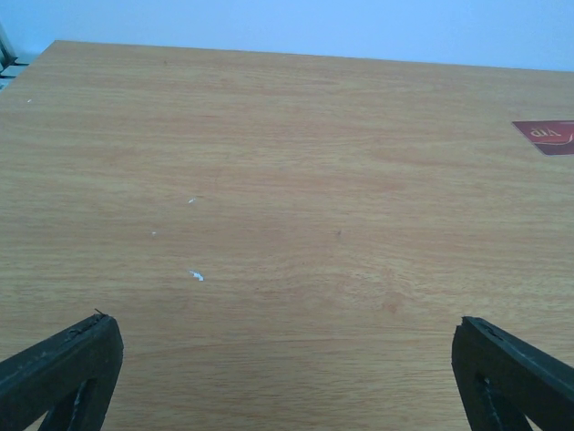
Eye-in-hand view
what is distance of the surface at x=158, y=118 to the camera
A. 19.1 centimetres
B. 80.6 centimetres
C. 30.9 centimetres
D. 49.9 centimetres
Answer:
C
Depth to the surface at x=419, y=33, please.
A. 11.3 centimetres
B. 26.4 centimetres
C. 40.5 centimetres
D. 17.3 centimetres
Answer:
C
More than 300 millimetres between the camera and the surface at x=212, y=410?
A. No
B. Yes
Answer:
A
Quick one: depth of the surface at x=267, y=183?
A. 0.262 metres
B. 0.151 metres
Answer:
A
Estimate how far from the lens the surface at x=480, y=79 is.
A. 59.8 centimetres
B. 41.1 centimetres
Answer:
B
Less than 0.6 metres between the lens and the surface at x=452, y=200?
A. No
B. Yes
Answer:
B
